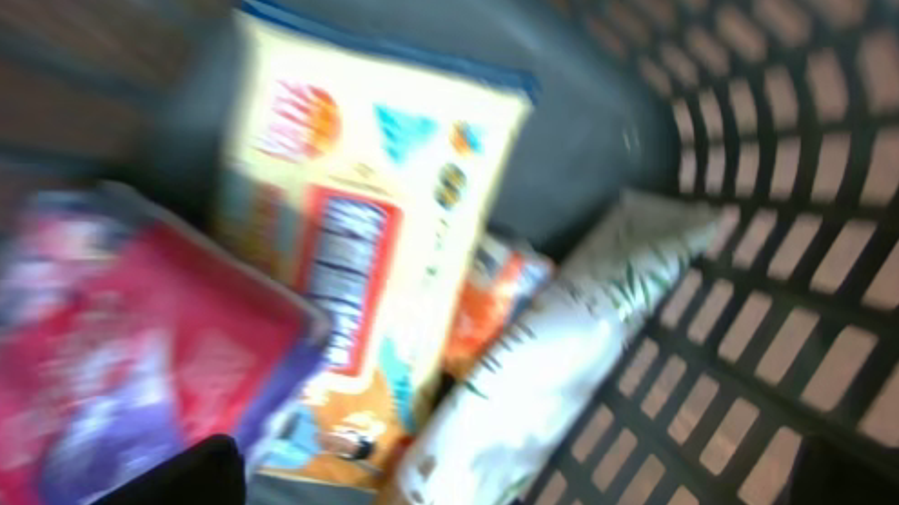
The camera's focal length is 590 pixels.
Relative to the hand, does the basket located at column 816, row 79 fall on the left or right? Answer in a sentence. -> To grasp the basket located at column 816, row 79, the jaws have to slide right.
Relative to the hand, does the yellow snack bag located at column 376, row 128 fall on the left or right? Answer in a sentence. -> To grasp the yellow snack bag located at column 376, row 128, the jaws have to slide left.
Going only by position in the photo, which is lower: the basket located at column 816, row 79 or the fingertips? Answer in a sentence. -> In the photo, the fingertips appear lower than the basket located at column 816, row 79.
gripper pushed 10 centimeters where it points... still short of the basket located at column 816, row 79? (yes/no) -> Yes
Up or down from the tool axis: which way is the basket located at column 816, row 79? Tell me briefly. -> Shift up.
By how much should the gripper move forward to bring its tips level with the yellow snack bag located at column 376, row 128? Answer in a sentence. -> Along the tool axis, the yellow snack bag located at column 376, row 128 sits beyond the tool tip by 202 millimeters.
